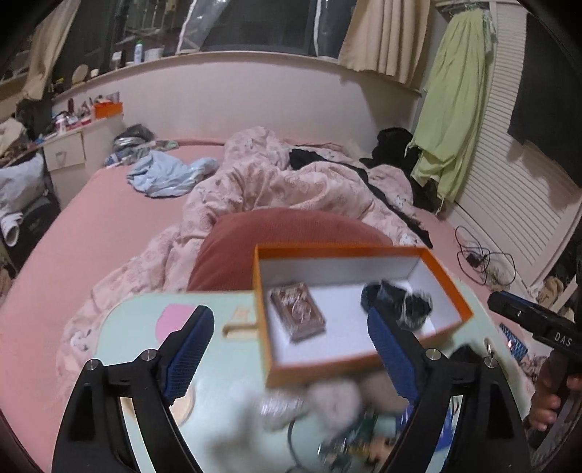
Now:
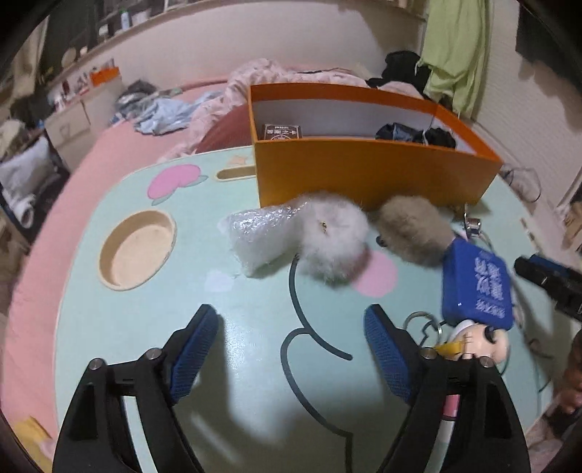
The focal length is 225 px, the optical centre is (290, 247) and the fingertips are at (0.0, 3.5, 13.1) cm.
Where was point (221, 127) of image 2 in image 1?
[220, 255]
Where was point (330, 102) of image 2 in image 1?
[329, 260]
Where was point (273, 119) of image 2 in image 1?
[279, 278]
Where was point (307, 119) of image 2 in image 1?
[310, 273]
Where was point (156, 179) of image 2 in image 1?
[163, 316]
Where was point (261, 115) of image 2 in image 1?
[268, 275]
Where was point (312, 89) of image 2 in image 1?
[313, 250]
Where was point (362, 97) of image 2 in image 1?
[356, 253]
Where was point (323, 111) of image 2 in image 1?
[323, 267]
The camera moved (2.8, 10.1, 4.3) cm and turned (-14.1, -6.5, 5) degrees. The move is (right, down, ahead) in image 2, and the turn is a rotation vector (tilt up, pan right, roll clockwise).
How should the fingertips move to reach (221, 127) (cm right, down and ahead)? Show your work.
Same point in image 1: (220, 255)
Lens distortion: too large to triangulate
Depth ≈ 24.8 cm
Right of the camera ≈ -8.8 cm
Down from the camera ≈ -15.3 cm
From the fingertips = (right, down, depth) - fingertips = (-8.8, -15.3, 24.8) - (0.0, 3.5, 13.1) = (-8.8, -18.8, 11.7) cm
If I closed now, would that point be between the fingertips? no
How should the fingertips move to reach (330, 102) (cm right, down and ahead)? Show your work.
Same point in image 1: (329, 260)
Lens distortion: too large to triangulate
Depth ≈ 19.7 cm
Right of the camera ≈ 4.2 cm
Down from the camera ≈ -15.2 cm
From the fingertips = (right, down, depth) - fingertips = (4.2, -15.2, 19.7) - (0.0, 3.5, 13.1) = (4.2, -18.7, 6.6) cm
If I closed now, would that point be between the fingertips? no
